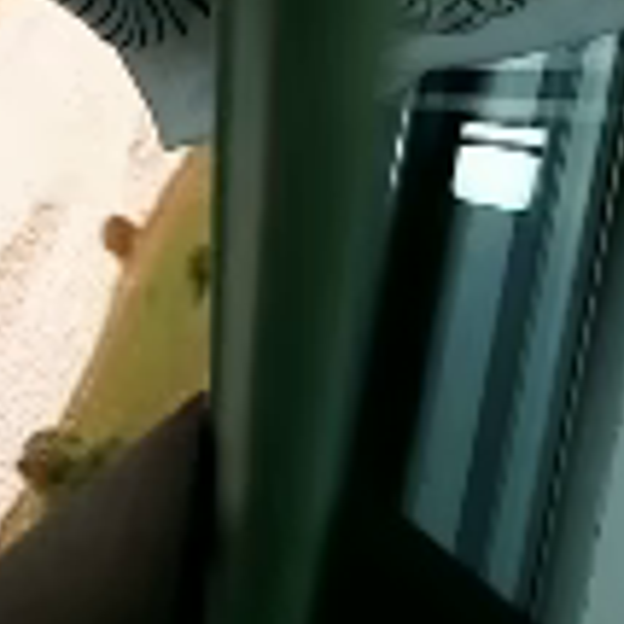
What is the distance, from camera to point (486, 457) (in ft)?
1.002

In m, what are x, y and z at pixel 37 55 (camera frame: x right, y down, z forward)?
(-0.053, -0.050, 0.266)

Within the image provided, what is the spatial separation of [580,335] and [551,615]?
61mm

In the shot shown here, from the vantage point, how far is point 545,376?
1.006 feet

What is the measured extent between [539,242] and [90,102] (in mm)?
100

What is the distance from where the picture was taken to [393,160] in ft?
0.949

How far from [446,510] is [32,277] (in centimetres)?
10.1

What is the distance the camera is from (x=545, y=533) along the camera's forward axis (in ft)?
1.020

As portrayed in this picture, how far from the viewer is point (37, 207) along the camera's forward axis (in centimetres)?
27.0

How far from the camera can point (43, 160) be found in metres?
0.269

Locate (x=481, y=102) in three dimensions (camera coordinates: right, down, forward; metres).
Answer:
(0.035, -0.044, 0.294)

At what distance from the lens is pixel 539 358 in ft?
1.003

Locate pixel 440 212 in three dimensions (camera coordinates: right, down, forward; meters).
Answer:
(0.027, -0.021, 0.295)

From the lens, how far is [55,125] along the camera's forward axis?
269mm

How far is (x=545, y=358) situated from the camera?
306 millimetres

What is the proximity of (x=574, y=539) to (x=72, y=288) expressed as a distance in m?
0.123

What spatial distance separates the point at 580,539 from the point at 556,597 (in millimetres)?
14
